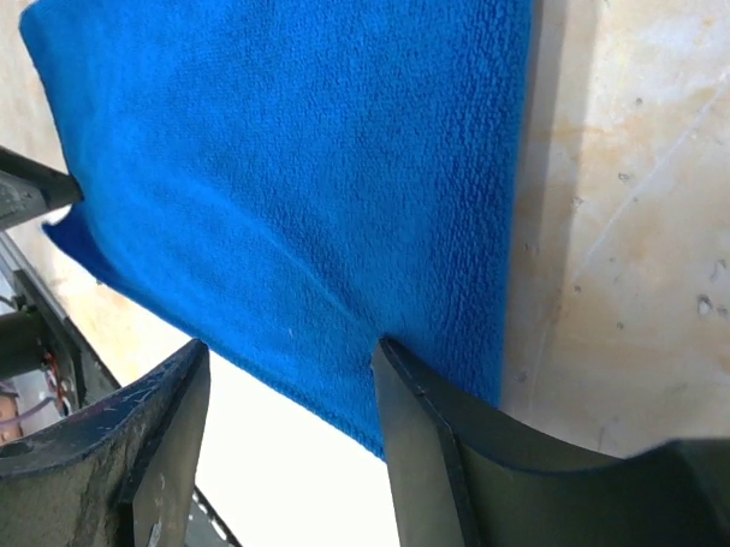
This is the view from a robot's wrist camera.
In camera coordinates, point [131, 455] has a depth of 76mm.
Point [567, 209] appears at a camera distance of 110mm.
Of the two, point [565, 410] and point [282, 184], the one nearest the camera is point [565, 410].
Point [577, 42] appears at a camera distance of 101mm.
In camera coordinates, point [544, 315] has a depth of 119mm.
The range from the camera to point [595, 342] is 112mm.
